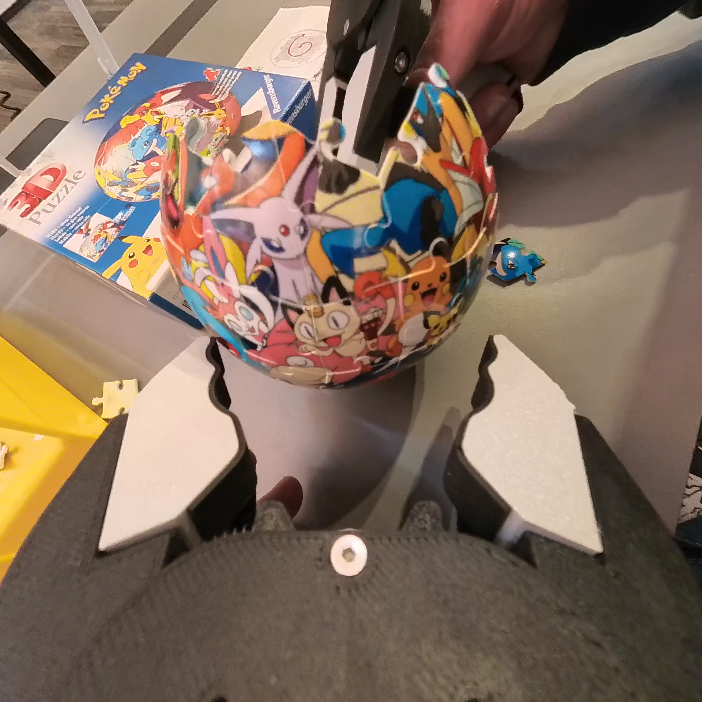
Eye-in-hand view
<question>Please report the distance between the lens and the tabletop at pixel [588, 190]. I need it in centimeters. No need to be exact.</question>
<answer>About 19 cm.</answer>
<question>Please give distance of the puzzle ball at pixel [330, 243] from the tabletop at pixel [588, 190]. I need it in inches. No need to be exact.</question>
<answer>About 8 in.</answer>
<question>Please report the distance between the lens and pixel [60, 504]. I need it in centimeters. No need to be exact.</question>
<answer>About 6 cm.</answer>
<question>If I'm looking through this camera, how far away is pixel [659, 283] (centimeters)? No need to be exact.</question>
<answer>About 16 cm.</answer>
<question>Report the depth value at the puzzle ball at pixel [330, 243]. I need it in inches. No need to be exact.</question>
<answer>About 3 in.</answer>
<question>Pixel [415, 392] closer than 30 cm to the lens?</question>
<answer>Yep.</answer>
